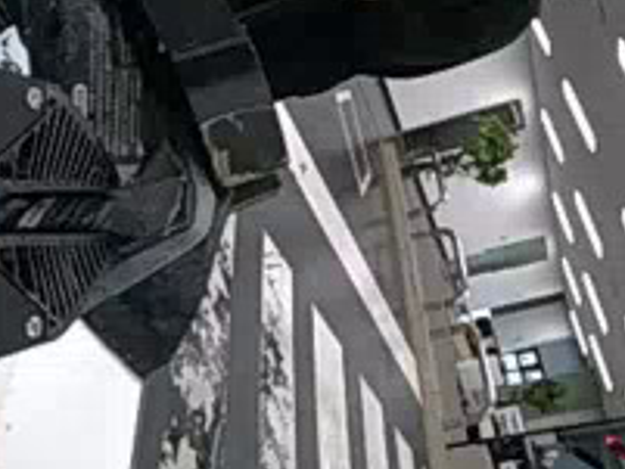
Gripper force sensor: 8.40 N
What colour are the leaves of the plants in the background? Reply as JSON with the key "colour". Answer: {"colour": "green"}
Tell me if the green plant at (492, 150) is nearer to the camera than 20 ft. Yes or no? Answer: No.
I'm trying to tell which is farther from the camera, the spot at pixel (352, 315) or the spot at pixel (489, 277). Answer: spot at pixel (489, 277)
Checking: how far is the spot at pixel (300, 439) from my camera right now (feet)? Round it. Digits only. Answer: 11
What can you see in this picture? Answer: My view is turned on its side, with dark gripper parts up close, a grey surface with white stripes, and an indoor room with plants and rows of ceiling lights beyond.
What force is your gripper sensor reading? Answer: 8.40 N
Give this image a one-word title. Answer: Sideways
